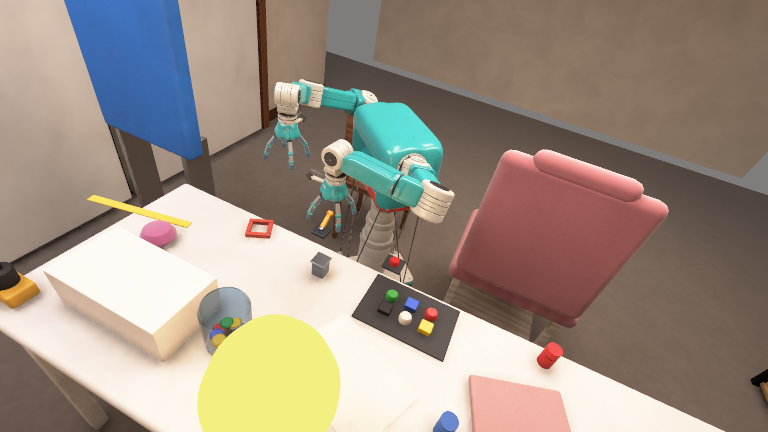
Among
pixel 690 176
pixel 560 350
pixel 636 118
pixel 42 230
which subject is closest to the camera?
pixel 560 350

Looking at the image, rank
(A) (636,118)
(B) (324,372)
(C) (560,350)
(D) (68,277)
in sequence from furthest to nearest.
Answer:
(A) (636,118), (C) (560,350), (D) (68,277), (B) (324,372)

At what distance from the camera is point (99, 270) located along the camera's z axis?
93.1 centimetres

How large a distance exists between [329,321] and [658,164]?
16.164ft

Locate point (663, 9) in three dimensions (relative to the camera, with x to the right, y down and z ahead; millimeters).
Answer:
(3076, -2272, 3994)

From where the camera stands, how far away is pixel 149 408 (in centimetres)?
82.9

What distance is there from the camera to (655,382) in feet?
6.689

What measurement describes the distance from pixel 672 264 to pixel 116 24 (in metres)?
3.795

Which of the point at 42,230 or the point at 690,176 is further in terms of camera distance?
the point at 690,176

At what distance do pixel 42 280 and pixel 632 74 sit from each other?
5567mm

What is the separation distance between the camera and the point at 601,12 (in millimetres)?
4221

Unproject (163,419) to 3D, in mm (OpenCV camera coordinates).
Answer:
(-496, 458, 817)

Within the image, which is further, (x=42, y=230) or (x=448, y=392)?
(x=42, y=230)

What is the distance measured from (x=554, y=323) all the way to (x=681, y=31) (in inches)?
169.35

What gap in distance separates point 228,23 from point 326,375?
275.0cm

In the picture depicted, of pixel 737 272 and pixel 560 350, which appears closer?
pixel 560 350

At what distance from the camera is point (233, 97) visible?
289.7 cm

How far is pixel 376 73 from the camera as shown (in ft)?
16.987

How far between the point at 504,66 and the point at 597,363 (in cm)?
408.1

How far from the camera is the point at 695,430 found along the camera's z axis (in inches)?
40.02

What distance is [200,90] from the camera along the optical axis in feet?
8.446

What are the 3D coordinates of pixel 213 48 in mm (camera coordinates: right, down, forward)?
(-1192, -1171, 2537)

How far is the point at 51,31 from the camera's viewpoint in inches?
65.88
